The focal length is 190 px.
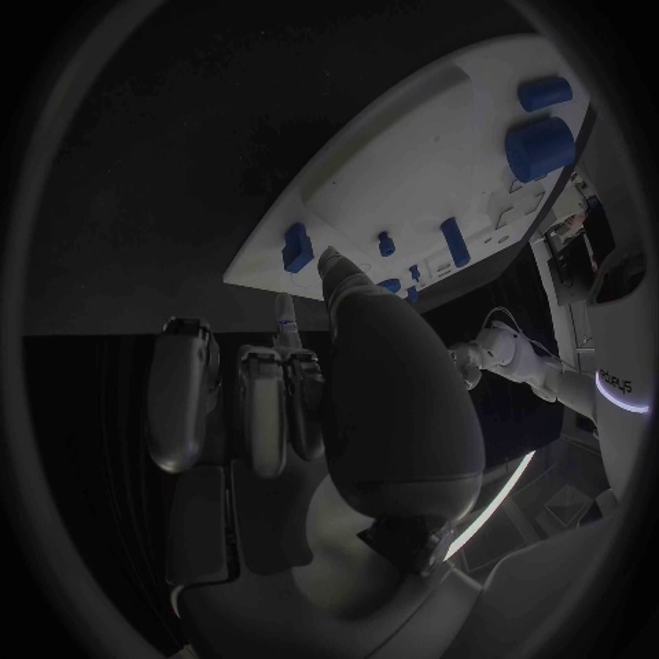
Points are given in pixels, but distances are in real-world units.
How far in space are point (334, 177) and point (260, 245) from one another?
0.080m

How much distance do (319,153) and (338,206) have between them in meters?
0.030

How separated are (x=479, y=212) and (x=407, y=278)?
157mm

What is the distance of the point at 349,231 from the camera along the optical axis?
134 mm

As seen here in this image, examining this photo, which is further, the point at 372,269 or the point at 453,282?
the point at 453,282

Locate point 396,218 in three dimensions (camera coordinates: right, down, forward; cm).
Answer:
(5.6, -7.0, 13.1)

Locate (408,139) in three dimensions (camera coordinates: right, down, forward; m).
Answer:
(0.044, -0.081, 0.072)

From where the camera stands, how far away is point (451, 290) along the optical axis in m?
0.520

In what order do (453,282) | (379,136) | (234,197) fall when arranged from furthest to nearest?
(453,282)
(234,197)
(379,136)

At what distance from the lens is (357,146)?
7.9 cm

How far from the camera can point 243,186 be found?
0.321 feet

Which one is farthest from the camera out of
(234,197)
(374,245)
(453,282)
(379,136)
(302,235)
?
(453,282)

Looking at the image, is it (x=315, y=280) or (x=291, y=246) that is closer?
(x=291, y=246)

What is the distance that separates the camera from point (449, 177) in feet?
0.318

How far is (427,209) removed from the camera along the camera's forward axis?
12.5 centimetres

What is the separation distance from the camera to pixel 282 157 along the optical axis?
90 millimetres

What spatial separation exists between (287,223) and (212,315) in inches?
6.90

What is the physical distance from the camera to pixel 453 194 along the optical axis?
11.2 centimetres

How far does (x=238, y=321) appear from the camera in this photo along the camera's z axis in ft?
0.936

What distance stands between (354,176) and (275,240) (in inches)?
3.08

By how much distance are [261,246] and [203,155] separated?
0.249ft

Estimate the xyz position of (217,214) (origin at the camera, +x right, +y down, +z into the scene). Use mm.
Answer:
(-77, -65, 109)

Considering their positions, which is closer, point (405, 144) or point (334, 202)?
point (405, 144)
